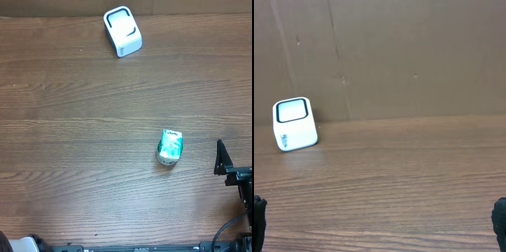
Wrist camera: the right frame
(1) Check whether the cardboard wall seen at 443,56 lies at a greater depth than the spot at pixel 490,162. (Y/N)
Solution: Y
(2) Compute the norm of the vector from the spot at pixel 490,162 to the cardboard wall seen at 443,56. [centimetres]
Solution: It's about 28.2 cm.
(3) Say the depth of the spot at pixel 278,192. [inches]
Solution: Looks like 15.8 in.
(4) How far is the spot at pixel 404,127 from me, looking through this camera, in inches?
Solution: The depth is 22.9 in.
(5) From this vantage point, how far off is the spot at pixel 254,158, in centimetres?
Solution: Around 52.3 cm.
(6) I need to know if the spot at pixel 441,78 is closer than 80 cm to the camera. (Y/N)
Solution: Y
